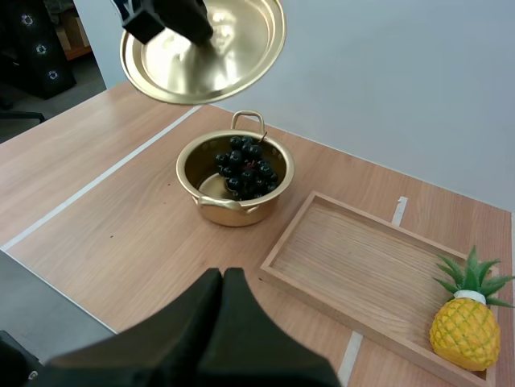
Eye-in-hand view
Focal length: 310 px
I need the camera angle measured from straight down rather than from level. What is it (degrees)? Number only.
44
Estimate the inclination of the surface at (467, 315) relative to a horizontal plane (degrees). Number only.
24
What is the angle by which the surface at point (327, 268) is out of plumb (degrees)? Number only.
89
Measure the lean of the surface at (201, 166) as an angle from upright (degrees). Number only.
12
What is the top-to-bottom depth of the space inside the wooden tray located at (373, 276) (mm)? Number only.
16
